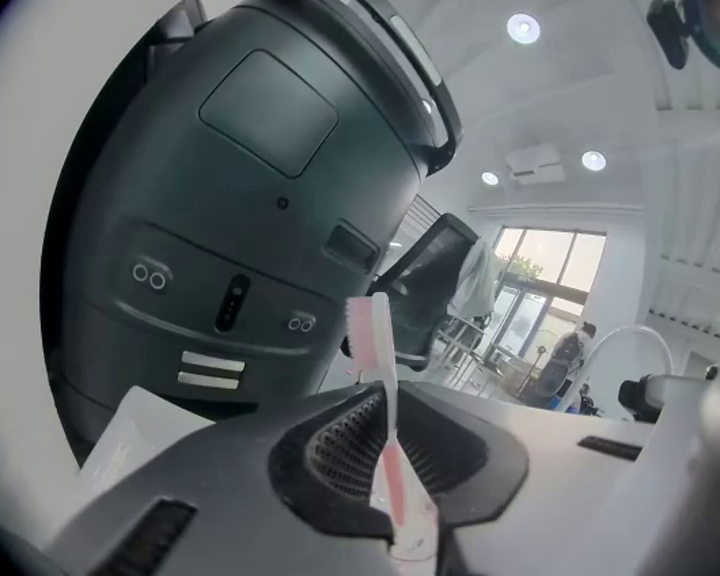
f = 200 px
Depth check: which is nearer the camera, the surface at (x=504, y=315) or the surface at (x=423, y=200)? the surface at (x=504, y=315)
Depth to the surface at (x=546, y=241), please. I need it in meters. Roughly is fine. 4.0 metres
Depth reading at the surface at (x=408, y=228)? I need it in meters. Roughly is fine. 5.7 metres
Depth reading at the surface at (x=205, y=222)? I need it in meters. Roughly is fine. 0.2 metres
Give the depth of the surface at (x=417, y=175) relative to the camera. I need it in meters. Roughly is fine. 0.4 metres
